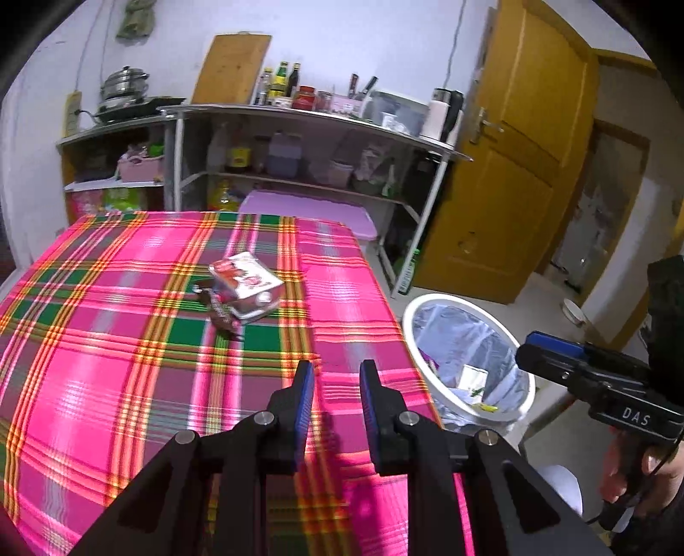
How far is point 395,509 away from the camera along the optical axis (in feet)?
0.460

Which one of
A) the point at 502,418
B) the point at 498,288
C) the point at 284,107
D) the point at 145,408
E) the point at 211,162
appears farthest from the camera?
the point at 498,288

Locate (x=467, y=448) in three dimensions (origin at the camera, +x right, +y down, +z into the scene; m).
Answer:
(0.040, 0.047, 0.066)

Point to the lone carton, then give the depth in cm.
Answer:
(248, 285), 24.4 cm

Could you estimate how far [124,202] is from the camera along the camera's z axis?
0.826 metres

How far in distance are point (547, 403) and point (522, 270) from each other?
2.941 feet

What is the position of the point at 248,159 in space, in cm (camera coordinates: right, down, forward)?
(-42.3, -65.0, 105.1)

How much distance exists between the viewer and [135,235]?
327 millimetres

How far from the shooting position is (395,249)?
1.360 metres

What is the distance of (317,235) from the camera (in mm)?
438

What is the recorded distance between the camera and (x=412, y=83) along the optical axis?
0.975 metres

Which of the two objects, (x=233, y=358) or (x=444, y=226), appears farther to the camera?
(x=444, y=226)

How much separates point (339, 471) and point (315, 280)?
0.747 ft

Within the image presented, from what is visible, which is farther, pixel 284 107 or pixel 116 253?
pixel 284 107

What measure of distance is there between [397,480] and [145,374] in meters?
0.223

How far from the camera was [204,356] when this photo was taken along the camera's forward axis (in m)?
0.208

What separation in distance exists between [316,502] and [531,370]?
0.165 meters

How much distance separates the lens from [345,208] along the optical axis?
113.6 cm
